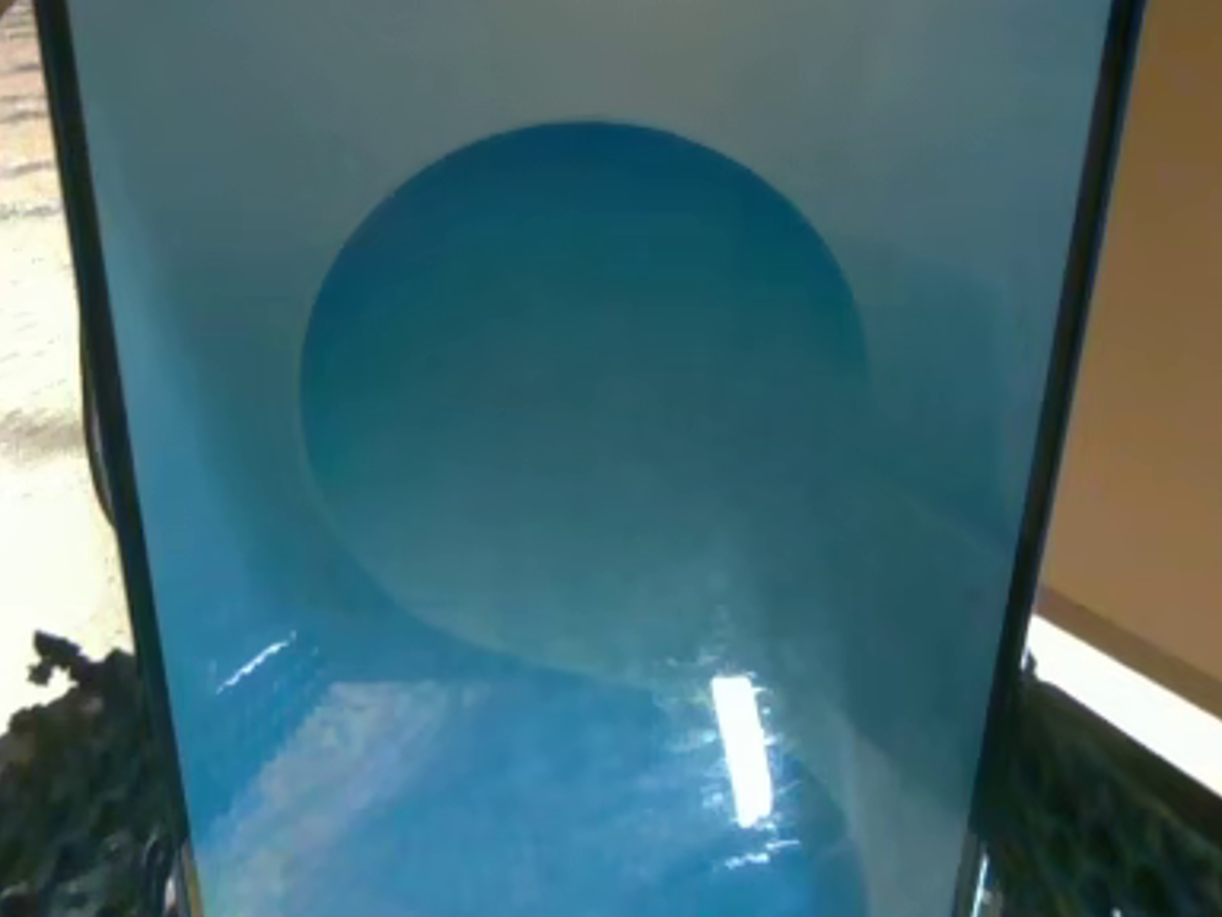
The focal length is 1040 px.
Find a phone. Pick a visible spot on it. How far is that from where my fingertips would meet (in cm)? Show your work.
Where the fingertips would meet: pixel (590, 732), depth ≈ 9.5 cm
Phone: pixel (587, 93), depth ≈ 7.4 cm
Forward = object depth − fingertip depth = 7.4 − 9.5 = -2.1 cm
Right of the fingertips ≈ 0.0 cm
Down from the fingertips ≈ -5.3 cm
Straight-line distance = √(forward² + right² + down²) = √((-2.1)² + 0.0² + (-5.3)²) = 5.7 cm
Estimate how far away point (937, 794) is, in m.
0.10
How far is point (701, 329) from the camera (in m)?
0.08
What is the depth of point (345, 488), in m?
0.08
